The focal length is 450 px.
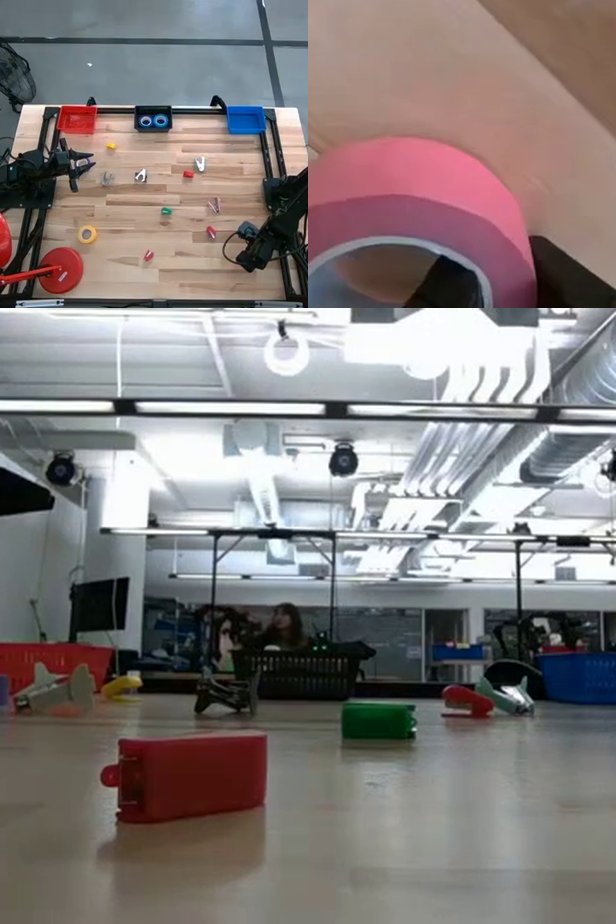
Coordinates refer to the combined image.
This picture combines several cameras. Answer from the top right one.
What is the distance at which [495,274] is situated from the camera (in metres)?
0.086

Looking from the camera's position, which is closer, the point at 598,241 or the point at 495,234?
the point at 495,234

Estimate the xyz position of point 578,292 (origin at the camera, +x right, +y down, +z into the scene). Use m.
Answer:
(0.020, 0.023, 0.074)

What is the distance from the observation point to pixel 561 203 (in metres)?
0.108

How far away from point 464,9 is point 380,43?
0.020 metres

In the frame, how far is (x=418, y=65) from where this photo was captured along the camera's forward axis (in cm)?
9.8

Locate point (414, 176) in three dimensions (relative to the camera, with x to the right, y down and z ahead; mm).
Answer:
(-9, 5, 88)

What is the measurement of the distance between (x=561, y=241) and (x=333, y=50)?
7.2 centimetres

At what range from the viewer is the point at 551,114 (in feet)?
0.322

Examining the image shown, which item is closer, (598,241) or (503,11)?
(503,11)

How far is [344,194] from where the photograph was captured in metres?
0.084

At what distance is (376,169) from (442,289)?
0.029 m

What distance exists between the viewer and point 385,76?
0.101 metres

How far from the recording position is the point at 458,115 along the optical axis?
0.102 metres

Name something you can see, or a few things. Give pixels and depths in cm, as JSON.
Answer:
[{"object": "pink tape roll", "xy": [388, 225], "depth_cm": 8.3}]

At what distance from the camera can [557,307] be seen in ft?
0.246

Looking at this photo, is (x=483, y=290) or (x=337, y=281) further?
(x=337, y=281)
